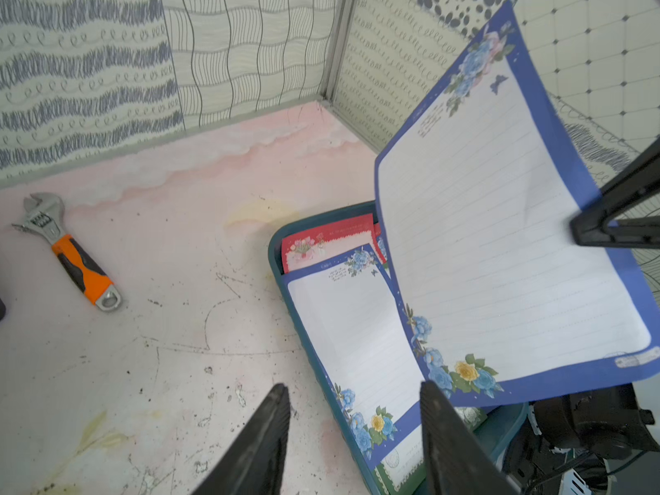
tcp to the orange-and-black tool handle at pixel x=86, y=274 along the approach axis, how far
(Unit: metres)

0.220

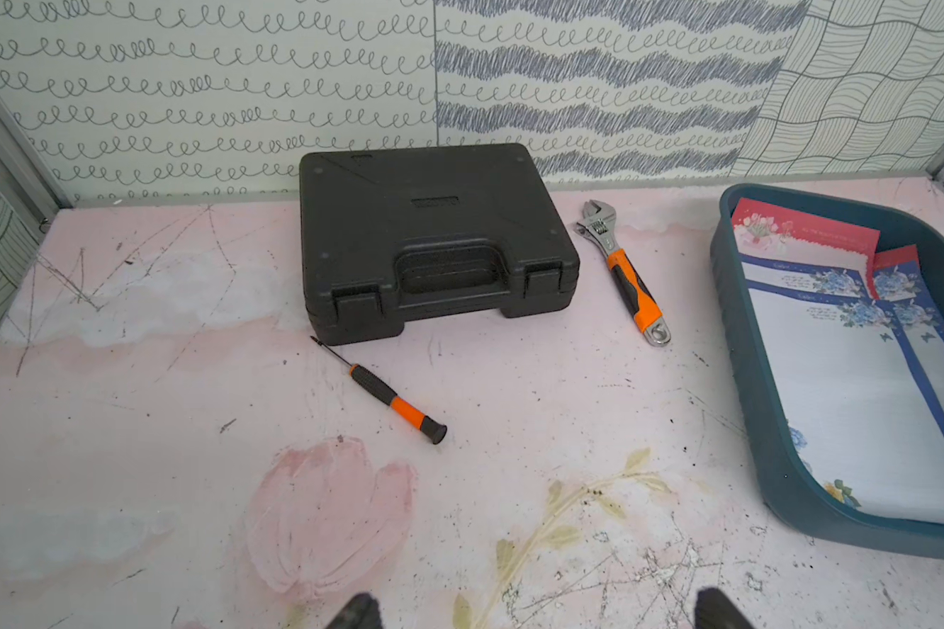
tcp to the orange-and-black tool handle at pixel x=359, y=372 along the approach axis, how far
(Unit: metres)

0.270

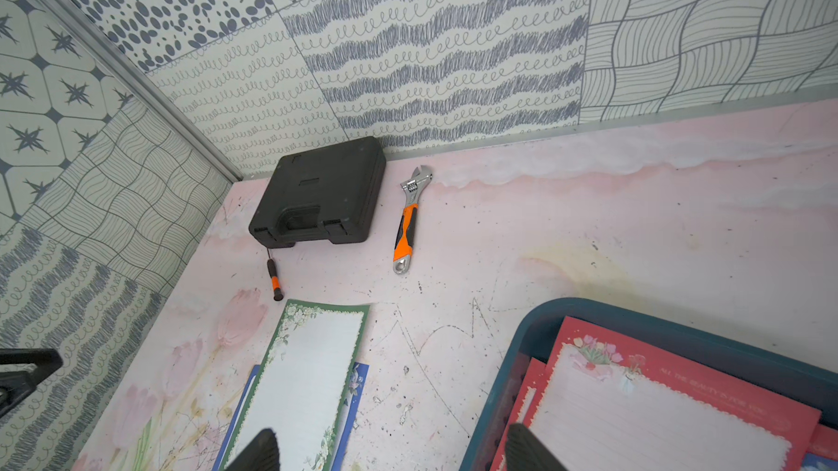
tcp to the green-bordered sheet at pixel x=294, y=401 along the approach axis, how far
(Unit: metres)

0.247

